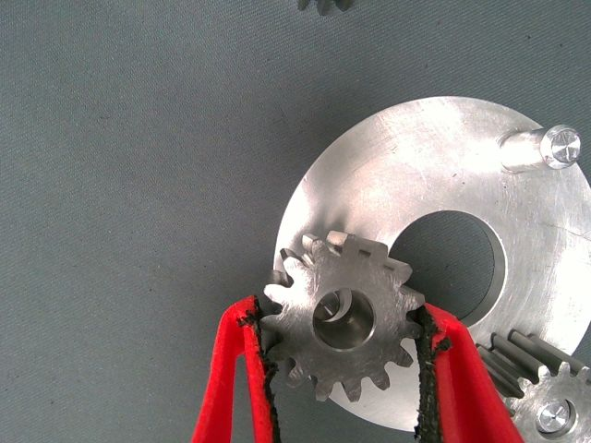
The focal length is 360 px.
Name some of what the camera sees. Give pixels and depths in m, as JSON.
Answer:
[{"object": "small silvery-grey spur gear", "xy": [342, 318], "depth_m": 0.099}]

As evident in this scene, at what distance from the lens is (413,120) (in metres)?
0.131

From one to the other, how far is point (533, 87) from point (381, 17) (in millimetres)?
67

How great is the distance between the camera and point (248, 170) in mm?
136

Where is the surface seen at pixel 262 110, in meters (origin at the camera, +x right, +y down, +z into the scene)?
(-0.015, -0.043, 0.134)

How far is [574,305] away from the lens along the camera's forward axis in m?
0.146

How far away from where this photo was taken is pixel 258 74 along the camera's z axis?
132mm

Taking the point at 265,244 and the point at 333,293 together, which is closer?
the point at 333,293

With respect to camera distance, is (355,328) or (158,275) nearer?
(355,328)

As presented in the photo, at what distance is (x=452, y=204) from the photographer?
13.7 cm

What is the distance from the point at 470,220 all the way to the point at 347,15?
0.302 ft

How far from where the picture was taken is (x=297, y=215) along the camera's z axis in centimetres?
13.2

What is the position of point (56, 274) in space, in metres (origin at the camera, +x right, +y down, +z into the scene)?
(-0.092, 0.019, 0.134)

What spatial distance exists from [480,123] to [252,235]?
0.315 feet

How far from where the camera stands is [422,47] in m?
0.136

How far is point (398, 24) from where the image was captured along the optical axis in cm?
13.4

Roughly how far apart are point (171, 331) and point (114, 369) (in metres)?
0.027

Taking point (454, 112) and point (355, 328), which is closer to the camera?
point (355, 328)
